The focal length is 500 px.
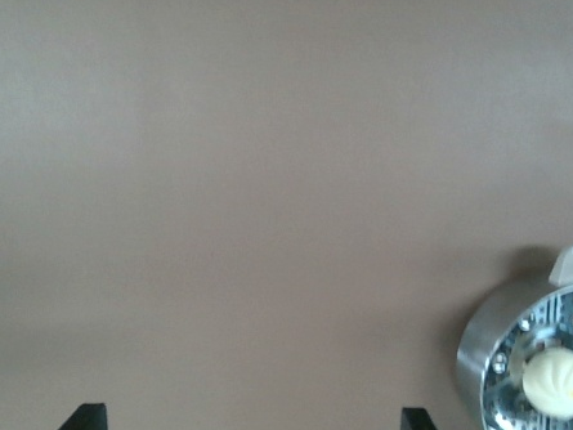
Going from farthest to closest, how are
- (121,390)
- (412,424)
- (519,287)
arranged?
(121,390), (519,287), (412,424)

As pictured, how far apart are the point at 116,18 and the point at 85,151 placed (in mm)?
146

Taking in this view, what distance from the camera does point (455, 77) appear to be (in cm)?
55.3

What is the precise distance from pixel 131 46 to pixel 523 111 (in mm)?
437

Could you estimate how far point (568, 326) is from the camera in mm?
588

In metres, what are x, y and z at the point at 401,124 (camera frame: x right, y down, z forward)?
(0.128, -0.101, 0.558)

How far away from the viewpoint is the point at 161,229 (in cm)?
56.8

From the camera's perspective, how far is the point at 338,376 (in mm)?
593

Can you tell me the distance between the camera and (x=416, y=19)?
1.790ft

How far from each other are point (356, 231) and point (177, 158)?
0.713 feet

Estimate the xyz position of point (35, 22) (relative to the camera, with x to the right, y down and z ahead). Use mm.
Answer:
(-268, -205, 540)

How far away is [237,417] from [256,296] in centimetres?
15.5

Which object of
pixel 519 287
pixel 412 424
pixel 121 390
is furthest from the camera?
pixel 121 390

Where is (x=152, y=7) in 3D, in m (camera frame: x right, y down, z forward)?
(-0.142, -0.221, 0.540)

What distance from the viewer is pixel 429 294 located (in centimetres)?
58.2

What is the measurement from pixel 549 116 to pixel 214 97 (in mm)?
375

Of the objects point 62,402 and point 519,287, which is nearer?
point 519,287

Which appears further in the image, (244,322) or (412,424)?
(244,322)

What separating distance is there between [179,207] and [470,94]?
34.9 centimetres

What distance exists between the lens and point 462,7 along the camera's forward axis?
545mm

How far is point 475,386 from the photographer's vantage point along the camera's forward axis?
531mm

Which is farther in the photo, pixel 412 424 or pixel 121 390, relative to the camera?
pixel 121 390

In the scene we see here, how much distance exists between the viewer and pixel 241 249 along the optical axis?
57.2cm
